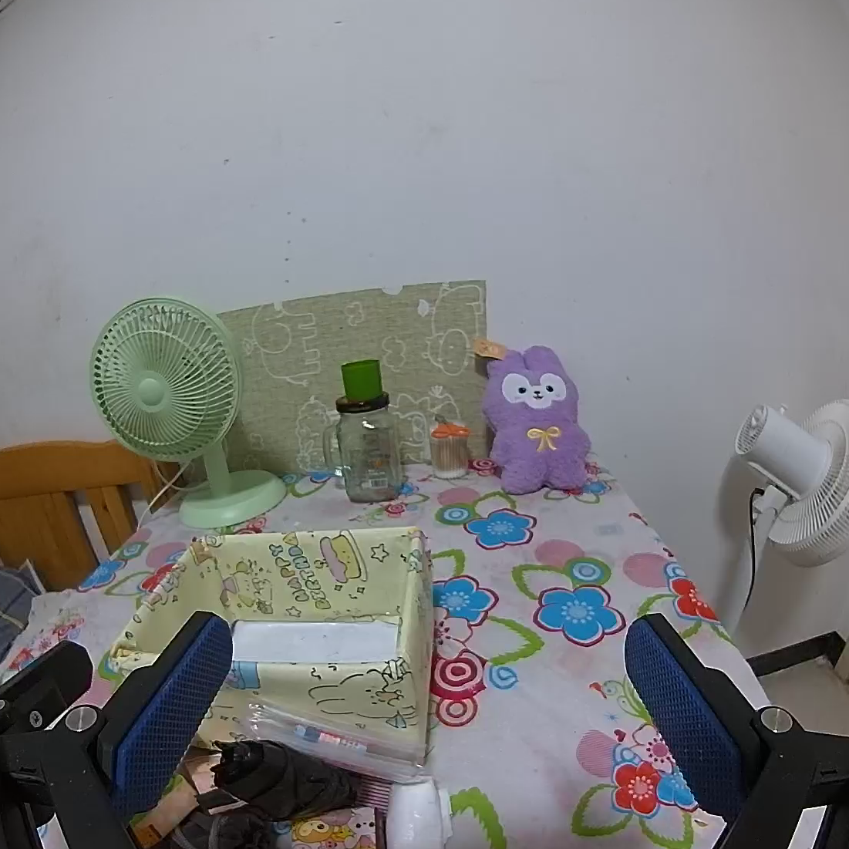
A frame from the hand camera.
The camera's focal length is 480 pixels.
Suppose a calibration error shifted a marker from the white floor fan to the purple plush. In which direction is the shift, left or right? left
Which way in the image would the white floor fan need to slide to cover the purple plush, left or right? left
